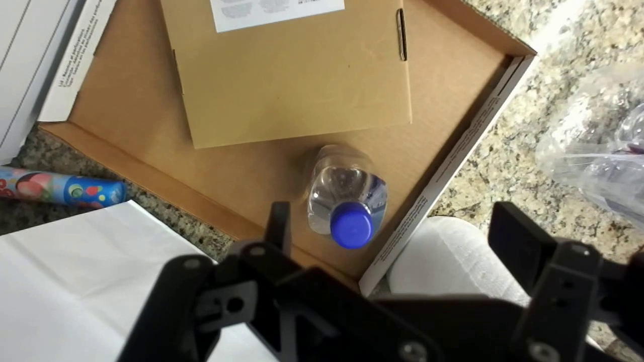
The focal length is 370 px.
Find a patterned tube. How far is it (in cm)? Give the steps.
Position in the image: (75, 189)
Endpoints: (60, 203), (64, 174)
Apparent size = √((64 − 60)² + (203 − 174)²) = 29 px
Actual size ≈ 3.3 cm
Distance from the camera = focal length × actual size / apparent size = 370 × 3.3 / 29 = 42.1 cm
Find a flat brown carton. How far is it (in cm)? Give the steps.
Position in the image: (297, 85)
Endpoints: (178, 74), (406, 53)
Apparent size = √((406 − 178)² + (74 − 53)²) = 229 px
Actual size ≈ 22.7 cm
Distance from the camera = focal length × actual size / apparent size = 370 × 22.7 / 229 = 36.7 cm
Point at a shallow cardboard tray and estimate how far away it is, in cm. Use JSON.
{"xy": [241, 181], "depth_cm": 43.0}
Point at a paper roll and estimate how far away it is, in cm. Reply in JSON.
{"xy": [448, 256], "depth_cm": 34.5}
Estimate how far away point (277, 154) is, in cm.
42.2
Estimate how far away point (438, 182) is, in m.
0.407
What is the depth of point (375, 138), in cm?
41.9
